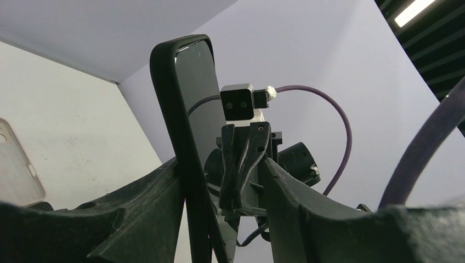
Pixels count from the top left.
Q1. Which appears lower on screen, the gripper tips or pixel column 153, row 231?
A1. Pixel column 153, row 231.

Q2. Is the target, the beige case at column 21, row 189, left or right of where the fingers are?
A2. left

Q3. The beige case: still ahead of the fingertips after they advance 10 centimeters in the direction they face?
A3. No.

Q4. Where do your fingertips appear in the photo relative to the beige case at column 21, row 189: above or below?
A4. Above.

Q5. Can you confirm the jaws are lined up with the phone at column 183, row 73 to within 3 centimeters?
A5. No.

